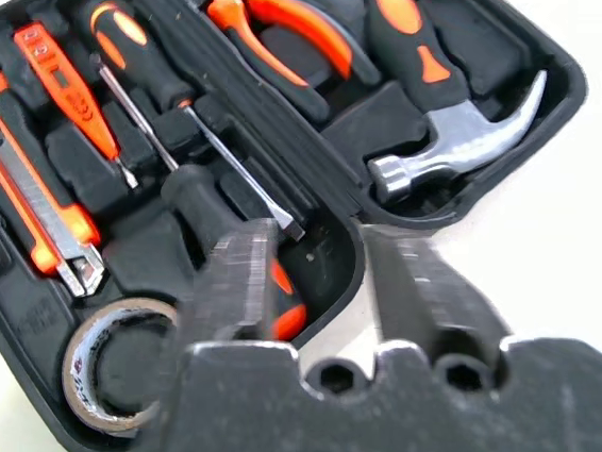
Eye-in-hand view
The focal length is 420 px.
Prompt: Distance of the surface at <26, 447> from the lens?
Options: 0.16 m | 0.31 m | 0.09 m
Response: 0.16 m

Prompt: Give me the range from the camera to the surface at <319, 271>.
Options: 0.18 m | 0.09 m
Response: 0.18 m

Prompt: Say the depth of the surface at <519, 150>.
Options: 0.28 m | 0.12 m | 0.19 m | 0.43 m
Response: 0.19 m

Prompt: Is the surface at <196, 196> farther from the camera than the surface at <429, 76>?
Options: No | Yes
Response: No

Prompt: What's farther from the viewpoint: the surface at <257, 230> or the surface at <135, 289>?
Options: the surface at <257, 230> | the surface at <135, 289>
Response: the surface at <135, 289>

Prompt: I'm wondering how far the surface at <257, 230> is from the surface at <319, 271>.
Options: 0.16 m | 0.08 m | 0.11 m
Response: 0.08 m

